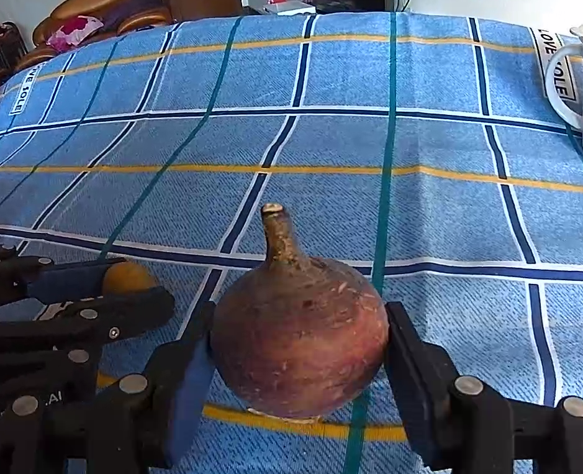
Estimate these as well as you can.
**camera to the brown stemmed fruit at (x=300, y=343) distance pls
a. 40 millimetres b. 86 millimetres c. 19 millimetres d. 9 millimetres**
b.

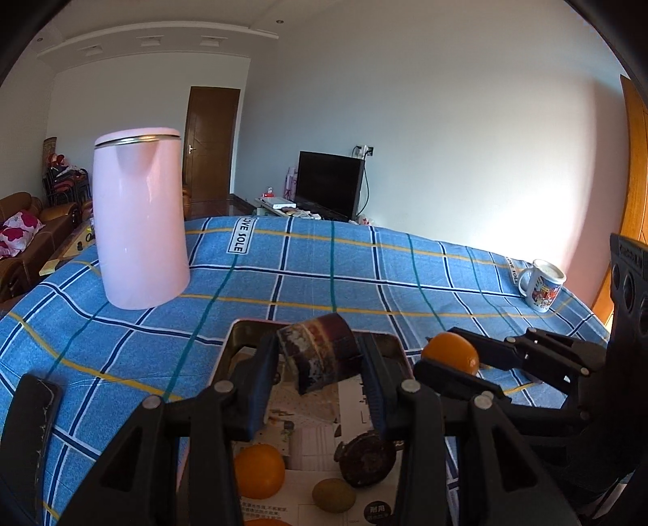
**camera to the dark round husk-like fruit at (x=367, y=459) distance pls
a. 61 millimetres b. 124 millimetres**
b.

